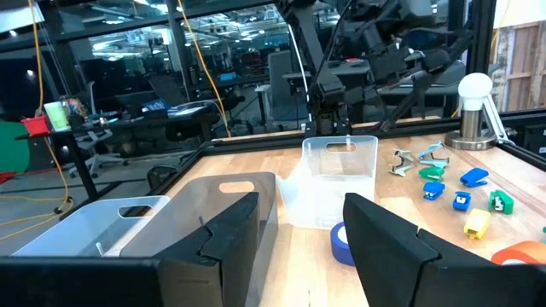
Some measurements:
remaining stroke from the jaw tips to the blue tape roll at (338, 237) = 20.8cm
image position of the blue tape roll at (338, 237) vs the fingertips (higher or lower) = lower
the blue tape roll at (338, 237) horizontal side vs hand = right
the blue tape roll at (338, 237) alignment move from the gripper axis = right: 7.2cm; down: 16.8cm
